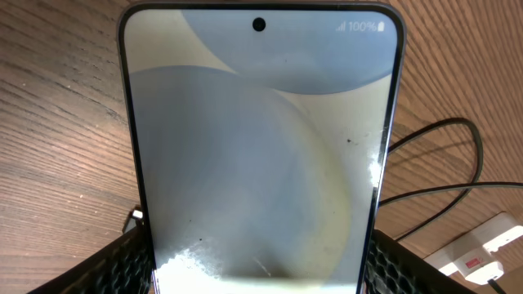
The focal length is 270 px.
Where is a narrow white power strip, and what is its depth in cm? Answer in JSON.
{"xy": [462, 256], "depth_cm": 39.7}
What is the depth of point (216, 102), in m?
0.073
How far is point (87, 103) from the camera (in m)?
0.148
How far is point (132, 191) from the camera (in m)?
0.198
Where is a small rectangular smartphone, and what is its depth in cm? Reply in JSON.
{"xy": [260, 81], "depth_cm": 7.1}
